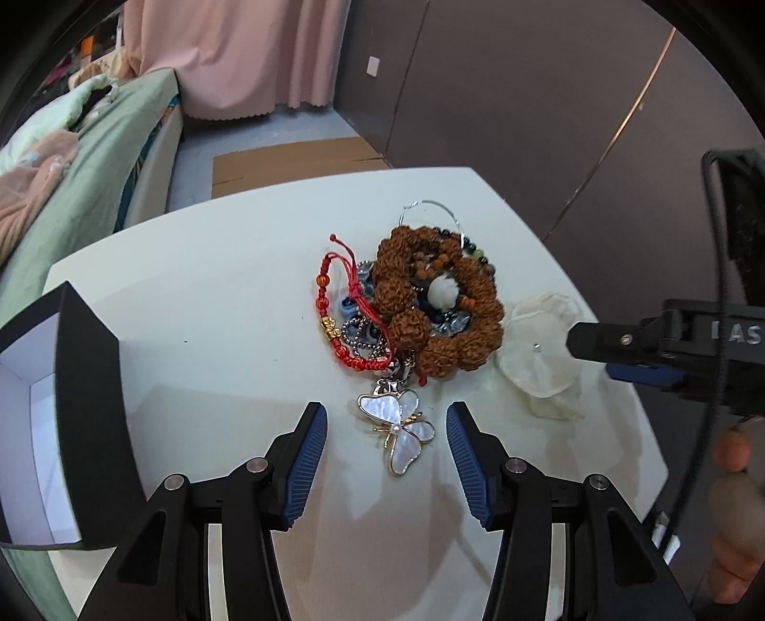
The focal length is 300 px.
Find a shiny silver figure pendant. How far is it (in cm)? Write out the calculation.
Location: (391, 408)
Edges: (378, 380), (416, 458)
Apparent size = √((416 − 378)² + (458 − 380)²) = 87 px
Real size ≈ 4.1 cm
Depth = focal length × real size / apparent size = 300 × 4.1 / 87 = 14.1 cm
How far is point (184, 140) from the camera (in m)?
0.927
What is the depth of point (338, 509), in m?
0.111
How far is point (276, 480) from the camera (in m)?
0.068
